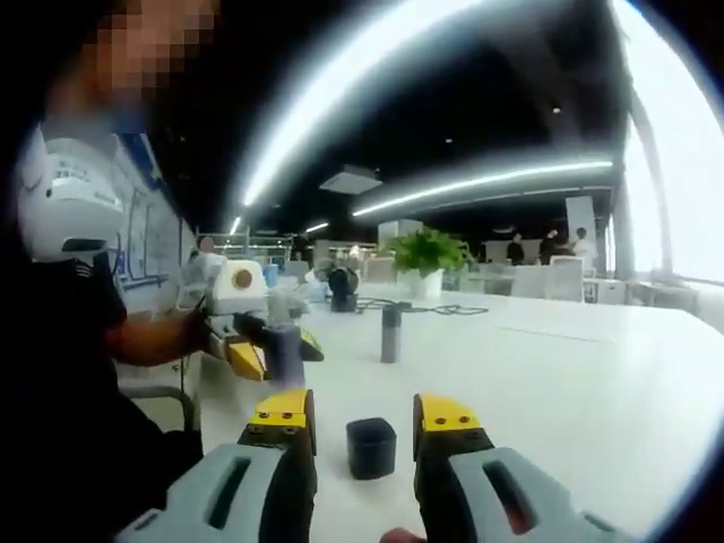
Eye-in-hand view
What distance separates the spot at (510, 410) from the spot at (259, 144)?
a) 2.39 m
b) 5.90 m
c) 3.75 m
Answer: c
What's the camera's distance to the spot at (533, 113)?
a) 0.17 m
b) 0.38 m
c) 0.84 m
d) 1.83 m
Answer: d
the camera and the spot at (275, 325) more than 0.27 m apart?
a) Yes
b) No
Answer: b
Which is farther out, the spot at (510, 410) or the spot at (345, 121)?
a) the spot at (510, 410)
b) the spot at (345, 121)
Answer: b
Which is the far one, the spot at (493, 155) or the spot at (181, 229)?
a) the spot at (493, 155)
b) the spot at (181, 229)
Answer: b
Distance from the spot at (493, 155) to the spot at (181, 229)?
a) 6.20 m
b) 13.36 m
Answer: a
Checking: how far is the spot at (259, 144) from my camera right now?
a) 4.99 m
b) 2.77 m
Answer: b
